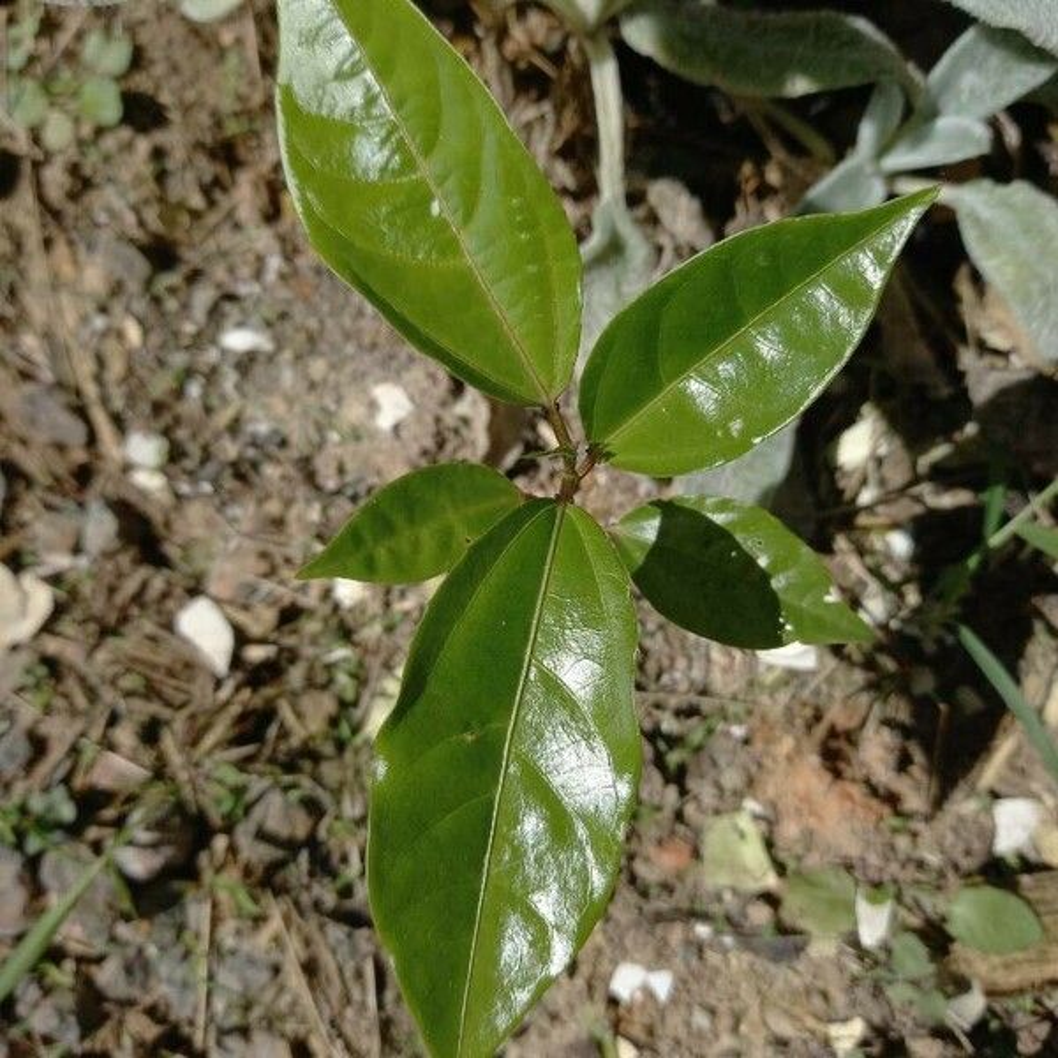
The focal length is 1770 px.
Operator: How long is the green leaf at (505, 776) physically? I need it in m.
Robot: 0.095
Operator: Longest side of the leaf midrib at (503, 764) — how long? I need it in m.
Robot: 0.094
Operator: Let's figure out how wide the green leaf at (505, 776) is. I need it in m.
Robot: 0.044
Operator: For a two-finger grasp, how wide is the leaf midrib at (503, 764)? I need it in m.
Robot: 0.001
Operator: What distance separates the plant stem at (607, 113) from the camera? I need it in m.
Robot: 0.428
Operator: Give your best guess for how wide the plant stem at (607, 113) is. I need it in m.
Robot: 0.006
